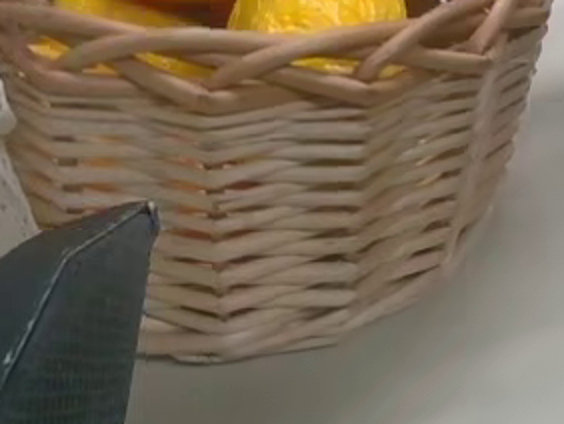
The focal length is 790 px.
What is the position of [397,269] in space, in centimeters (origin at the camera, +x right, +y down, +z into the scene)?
(3.2, 1.6, 21.7)

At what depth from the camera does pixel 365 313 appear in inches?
8.79

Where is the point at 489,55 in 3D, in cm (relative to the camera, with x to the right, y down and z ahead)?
(4.8, -3.6, 17.8)

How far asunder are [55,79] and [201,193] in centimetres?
4.0

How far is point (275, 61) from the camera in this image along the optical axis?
158 mm

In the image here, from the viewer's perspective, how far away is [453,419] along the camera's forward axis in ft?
0.689

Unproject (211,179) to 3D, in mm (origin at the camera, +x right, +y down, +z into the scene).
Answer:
(-16, -8, 179)

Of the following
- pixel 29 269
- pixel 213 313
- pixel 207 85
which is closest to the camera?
pixel 29 269

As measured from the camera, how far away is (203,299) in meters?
0.204

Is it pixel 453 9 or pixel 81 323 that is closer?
pixel 81 323

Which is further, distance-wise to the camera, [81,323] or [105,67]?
[105,67]

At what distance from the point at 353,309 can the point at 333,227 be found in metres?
0.035

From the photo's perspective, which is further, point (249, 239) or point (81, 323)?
point (249, 239)

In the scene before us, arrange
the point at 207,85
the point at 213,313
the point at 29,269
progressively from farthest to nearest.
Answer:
the point at 213,313 > the point at 207,85 > the point at 29,269

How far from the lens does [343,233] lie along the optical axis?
200mm

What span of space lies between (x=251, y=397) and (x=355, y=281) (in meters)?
0.041

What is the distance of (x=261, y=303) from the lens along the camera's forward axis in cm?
20.8

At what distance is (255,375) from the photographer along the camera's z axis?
214 millimetres

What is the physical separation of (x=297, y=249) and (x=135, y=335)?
0.341ft

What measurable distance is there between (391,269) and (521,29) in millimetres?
72

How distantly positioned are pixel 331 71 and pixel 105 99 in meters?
0.048

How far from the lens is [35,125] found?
0.179m

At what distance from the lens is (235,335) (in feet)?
0.698
